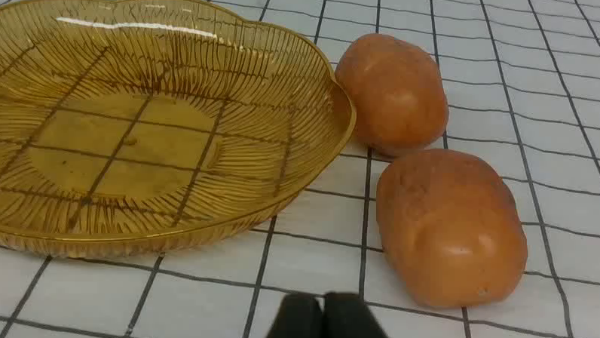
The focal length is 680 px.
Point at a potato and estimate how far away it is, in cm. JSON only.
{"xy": [451, 232], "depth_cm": 29.5}
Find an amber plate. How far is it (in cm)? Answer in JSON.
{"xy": [109, 127], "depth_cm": 41.4}
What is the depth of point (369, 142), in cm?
41.6
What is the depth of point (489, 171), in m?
0.33
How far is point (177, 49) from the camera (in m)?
0.48
